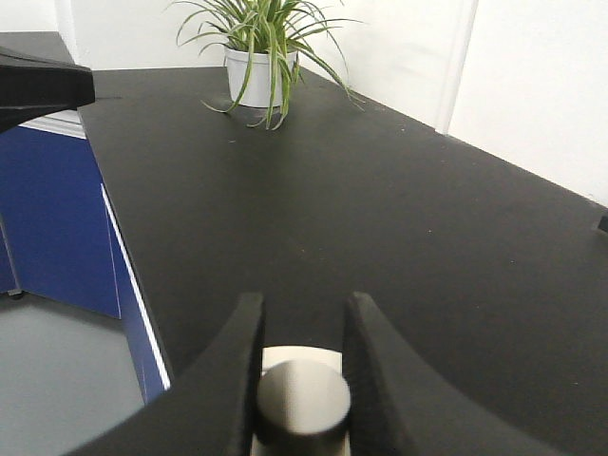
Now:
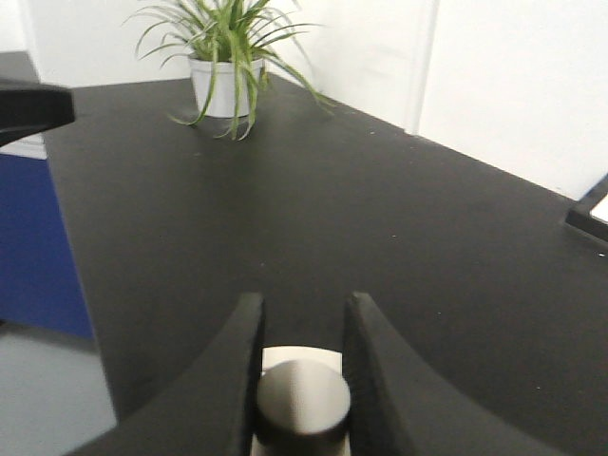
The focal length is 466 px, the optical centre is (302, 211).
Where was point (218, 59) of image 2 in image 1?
[255, 49]
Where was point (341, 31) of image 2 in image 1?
[376, 28]
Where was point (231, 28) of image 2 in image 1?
[268, 20]
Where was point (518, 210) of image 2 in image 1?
[549, 214]
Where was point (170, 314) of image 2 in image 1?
[210, 292]
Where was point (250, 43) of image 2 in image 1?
[286, 35]
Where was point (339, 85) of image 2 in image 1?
[371, 81]
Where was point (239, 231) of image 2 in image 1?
[274, 218]
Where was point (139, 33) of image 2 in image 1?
[175, 20]
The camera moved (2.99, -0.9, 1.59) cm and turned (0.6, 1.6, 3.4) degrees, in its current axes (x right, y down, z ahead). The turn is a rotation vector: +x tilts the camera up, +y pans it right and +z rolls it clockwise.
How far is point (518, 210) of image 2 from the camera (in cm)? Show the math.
In image 1: (549, 214)
Lens distortion: small
With the camera's turn undone = (549, 214) rotated by (-0.6, -1.6, -3.4) degrees = (532, 205)
Shift in x = 532 - 518 = 14 px
Pixels from centre = 532 - 302 = 230 px
Depth = (focal length × move right - pixels from centre × move ahead) / shift = (466 × 2.99 - 230 × 1.59) / 14 = (1393.34 - 365.7) / 14 = 1027.64 / 14 = 73.4 cm
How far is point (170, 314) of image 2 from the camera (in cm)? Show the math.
In image 1: (210, 292)
Lens distortion: small
With the camera's turn undone = (210, 292) rotated by (-0.6, -1.6, -3.4) degrees = (201, 303)
Shift in x = 201 - 170 = 31 px
Pixels from centre = 201 - 302 = -101 px
Depth = (focal length × move right - pixels from centre × move ahead) / shift = (466 × 2.99 - (-101) × 1.59) / 31 = (1393.34 - (-160.59)) / 31 = 1553.93 / 31 = 50.1 cm
